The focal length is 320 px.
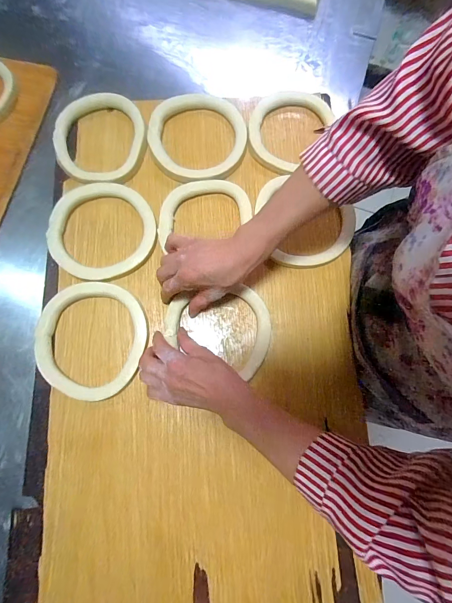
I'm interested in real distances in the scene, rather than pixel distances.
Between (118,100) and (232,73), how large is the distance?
0.248 m

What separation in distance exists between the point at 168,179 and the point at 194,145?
7.9 centimetres

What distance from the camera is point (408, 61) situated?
254 millimetres

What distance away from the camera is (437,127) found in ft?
0.838

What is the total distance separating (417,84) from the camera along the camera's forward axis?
249 mm

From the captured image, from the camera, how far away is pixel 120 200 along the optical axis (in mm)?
501

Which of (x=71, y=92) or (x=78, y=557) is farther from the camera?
(x=71, y=92)

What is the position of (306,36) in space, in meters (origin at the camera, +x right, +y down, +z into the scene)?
(0.154, -0.508, 0.589)

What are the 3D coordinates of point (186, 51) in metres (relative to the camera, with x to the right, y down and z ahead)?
(-0.078, -0.494, 0.607)

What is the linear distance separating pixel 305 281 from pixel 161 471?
1.079 ft

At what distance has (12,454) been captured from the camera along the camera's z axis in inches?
16.87

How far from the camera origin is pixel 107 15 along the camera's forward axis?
0.602m

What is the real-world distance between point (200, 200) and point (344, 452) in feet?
1.297

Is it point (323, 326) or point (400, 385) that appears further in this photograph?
point (323, 326)

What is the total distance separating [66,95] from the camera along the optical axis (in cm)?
54.9

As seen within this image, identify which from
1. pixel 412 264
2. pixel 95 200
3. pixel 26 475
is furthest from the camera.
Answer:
pixel 95 200

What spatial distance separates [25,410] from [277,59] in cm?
74.5

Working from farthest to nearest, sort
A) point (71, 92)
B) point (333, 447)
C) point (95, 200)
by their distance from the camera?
1. point (71, 92)
2. point (95, 200)
3. point (333, 447)

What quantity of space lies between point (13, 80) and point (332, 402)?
29.53 inches

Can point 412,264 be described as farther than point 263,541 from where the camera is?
No

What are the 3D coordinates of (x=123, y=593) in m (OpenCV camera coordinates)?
(-0.122, 0.349, 0.388)

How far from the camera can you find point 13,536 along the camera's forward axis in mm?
407

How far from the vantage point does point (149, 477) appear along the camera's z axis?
41.7 cm
